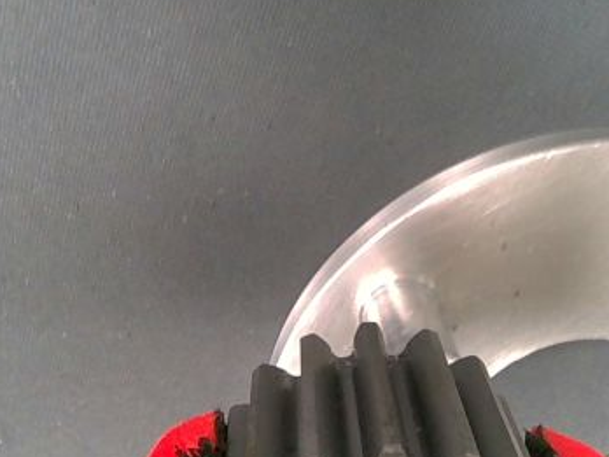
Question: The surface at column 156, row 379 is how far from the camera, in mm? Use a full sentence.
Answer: From the viewpoint of this photo, the surface at column 156, row 379 is 144 millimeters away.

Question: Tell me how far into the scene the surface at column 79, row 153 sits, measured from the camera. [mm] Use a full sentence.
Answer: From the lens, the surface at column 79, row 153 is about 121 millimeters away.

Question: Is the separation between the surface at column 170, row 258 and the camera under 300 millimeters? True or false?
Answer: True.

